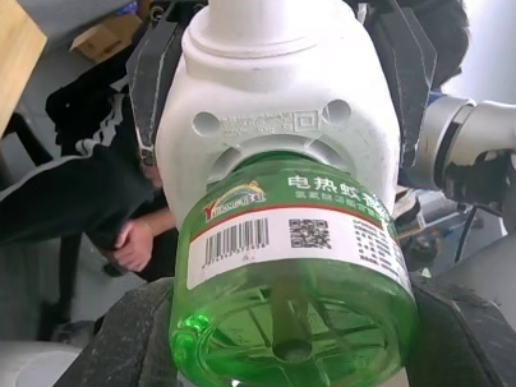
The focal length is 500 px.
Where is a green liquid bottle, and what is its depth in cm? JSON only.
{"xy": [295, 309], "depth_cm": 7.6}
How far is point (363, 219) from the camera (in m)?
0.081
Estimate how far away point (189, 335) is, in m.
0.079
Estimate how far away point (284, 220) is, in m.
0.076
